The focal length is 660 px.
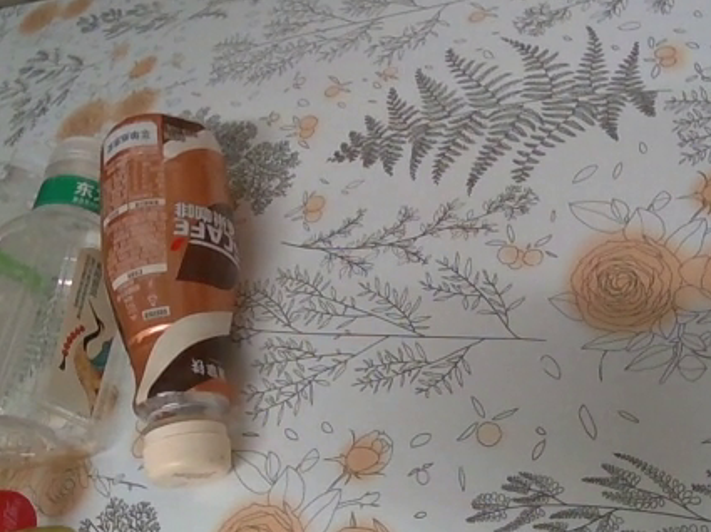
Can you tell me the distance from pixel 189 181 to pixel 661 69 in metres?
0.218

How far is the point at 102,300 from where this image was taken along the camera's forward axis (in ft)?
1.001

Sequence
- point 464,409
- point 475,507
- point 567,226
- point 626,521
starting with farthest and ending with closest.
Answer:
point 567,226
point 464,409
point 475,507
point 626,521

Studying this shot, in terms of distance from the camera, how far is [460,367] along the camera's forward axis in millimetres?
249

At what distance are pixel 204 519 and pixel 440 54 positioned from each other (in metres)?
0.257

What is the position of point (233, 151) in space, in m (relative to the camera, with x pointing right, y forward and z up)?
(-0.068, 0.376, 0.064)

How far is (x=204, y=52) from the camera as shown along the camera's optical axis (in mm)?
445

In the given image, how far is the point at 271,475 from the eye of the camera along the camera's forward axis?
0.254 meters

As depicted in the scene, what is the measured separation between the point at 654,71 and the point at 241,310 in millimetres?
219

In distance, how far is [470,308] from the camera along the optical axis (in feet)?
0.858

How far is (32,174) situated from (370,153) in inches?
7.05

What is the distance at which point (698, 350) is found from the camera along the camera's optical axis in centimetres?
21.7

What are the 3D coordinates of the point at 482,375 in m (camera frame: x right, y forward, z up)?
(0.048, 0.244, -0.042)

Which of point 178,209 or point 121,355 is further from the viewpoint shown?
point 121,355

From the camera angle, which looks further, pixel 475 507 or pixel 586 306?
pixel 586 306

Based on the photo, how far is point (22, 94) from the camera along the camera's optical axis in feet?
1.669

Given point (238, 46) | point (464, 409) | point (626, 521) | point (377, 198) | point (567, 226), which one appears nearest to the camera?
point (626, 521)

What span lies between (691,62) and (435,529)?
231 mm

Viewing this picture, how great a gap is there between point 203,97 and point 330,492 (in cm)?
27.0

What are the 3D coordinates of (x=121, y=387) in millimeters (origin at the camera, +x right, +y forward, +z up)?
(-109, 310, -57)

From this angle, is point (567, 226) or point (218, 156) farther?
point (218, 156)

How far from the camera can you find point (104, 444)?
0.969 ft

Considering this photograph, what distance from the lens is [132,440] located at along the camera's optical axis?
29.1 centimetres
